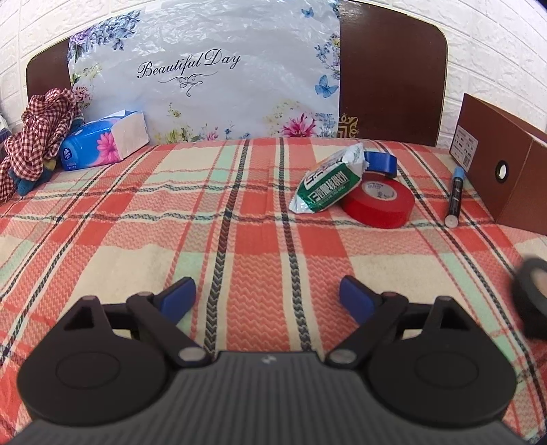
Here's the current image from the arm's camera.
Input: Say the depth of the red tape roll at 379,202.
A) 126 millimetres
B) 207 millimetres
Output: B
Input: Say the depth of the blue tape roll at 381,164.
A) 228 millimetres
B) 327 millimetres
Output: A
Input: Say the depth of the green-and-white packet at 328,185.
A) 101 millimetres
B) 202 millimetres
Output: B
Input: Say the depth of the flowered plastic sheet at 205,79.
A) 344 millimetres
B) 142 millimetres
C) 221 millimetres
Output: A
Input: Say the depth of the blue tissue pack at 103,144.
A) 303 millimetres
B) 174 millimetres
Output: A
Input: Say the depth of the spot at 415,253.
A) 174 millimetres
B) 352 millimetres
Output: A
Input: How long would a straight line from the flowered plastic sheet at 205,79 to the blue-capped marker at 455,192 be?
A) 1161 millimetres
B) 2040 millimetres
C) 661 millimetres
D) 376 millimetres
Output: D
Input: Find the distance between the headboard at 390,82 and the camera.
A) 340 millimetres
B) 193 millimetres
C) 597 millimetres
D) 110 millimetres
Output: A
